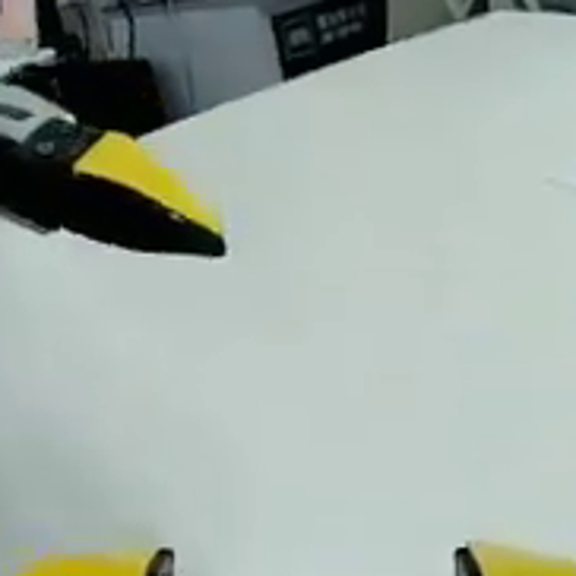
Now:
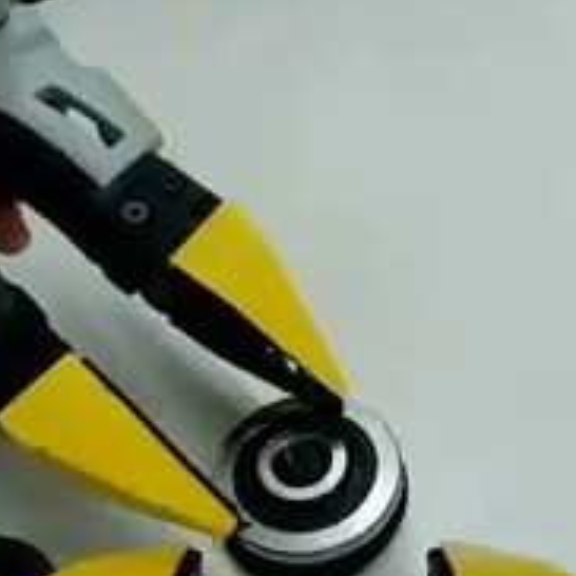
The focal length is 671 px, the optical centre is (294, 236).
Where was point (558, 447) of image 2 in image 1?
out of view
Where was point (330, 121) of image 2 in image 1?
[267, 346]
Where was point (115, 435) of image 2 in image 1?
out of view
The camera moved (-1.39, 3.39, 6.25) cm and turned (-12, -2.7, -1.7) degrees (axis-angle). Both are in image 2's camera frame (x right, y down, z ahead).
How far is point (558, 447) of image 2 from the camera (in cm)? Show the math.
Match in image 1: out of view, so can't triangulate
Depth: about 14.8 cm
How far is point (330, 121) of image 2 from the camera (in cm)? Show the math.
Match in image 1: (267, 346)
Lens distortion: small
With the camera's turn undone = (267, 346) rotated by (12, 2.7, 1.7) degrees = (298, 204)
Shift in y = 204 - 121 = 83 px
Pixels from centre = 204 - 236 = -32 px
Depth = (focal length * move down - pixels from centre * move ahead) / shift = (671 * 3.39 - (-32) * 6.25) / 83 = (2274.69 - (-200)) / 83 = 2474.69 / 83 = 29.8 cm
